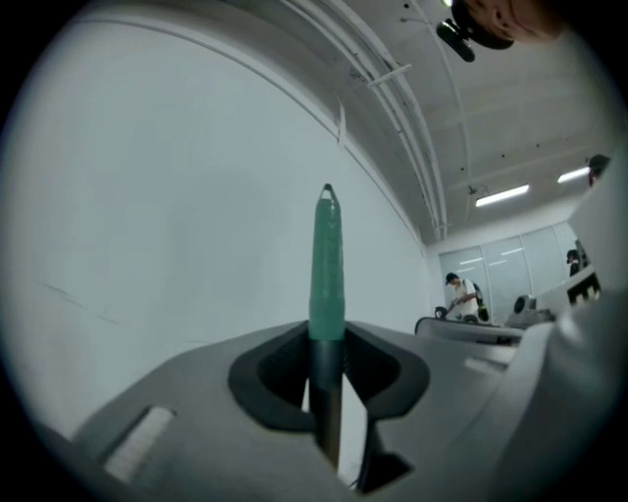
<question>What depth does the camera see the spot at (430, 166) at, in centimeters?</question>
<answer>143.1 cm</answer>
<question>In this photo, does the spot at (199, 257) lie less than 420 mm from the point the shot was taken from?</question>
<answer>Yes</answer>
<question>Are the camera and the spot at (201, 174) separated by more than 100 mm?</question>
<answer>Yes</answer>
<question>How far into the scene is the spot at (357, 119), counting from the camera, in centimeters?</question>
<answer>138.7 cm</answer>
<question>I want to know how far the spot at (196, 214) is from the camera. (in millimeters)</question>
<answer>236 mm</answer>
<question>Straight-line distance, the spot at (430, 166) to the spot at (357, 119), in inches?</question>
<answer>41.3 in</answer>
